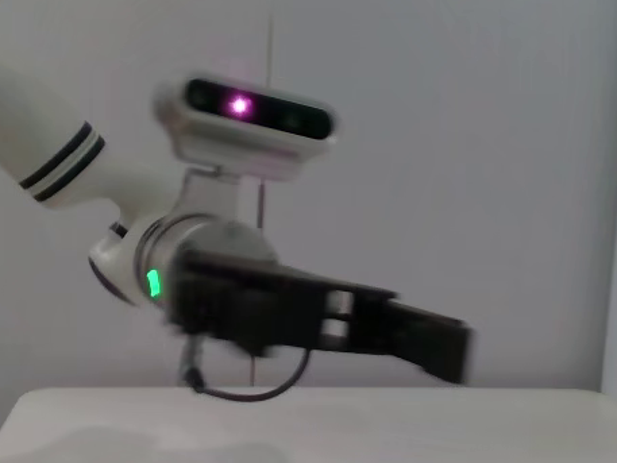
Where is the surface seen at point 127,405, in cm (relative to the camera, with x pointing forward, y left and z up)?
(74.8, 16.5, -15.9)

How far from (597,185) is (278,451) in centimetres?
42.5

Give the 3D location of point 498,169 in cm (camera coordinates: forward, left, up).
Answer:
(82.4, -19.1, 6.2)

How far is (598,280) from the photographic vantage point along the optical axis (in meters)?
0.855

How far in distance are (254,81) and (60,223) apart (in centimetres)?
22.8

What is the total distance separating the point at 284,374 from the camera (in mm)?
833

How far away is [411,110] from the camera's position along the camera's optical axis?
0.802 meters

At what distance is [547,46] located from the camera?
0.808m

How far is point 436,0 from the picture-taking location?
0.787 m

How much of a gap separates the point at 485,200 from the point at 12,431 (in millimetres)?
490

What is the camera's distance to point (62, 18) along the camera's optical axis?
0.743 meters

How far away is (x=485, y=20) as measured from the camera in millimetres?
796

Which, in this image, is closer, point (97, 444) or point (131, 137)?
point (97, 444)

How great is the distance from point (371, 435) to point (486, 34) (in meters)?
0.397

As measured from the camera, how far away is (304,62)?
780 millimetres

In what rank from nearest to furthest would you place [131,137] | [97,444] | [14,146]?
[14,146] → [97,444] → [131,137]

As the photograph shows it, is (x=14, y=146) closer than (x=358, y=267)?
Yes

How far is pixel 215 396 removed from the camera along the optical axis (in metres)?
0.770

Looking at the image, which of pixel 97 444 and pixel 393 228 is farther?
pixel 393 228

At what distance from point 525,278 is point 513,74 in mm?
208

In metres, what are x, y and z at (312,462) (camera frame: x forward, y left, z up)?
(0.656, -0.003, -0.185)

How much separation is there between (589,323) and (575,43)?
287 millimetres

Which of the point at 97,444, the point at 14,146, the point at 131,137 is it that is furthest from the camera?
the point at 131,137
